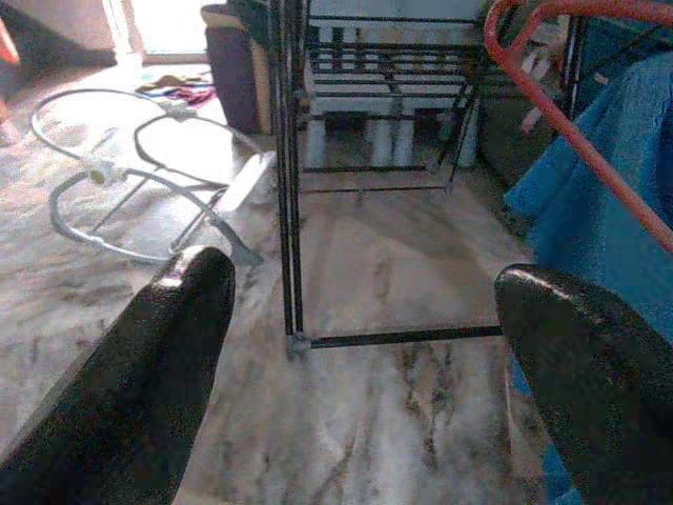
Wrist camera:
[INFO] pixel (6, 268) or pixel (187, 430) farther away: pixel (6, 268)
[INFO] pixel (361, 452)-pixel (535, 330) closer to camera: pixel (535, 330)
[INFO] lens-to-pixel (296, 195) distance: 818 millimeters
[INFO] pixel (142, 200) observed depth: 1356 millimeters
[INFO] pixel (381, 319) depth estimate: 1041 millimeters
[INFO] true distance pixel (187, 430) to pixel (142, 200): 1430 millimeters
